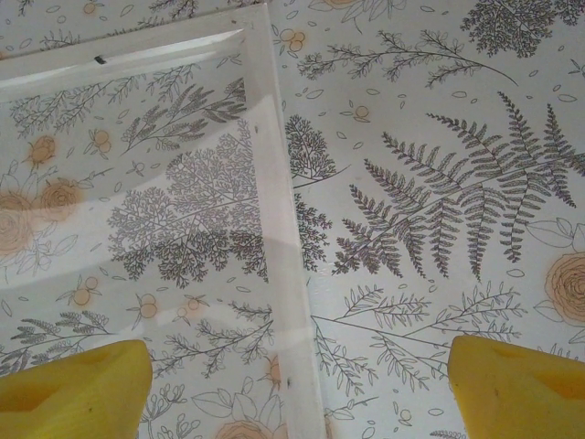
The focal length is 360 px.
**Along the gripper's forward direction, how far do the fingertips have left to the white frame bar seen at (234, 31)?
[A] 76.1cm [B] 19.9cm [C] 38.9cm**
B

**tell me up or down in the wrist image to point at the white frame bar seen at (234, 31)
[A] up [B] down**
A

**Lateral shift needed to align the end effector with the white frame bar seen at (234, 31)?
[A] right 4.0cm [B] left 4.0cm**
B

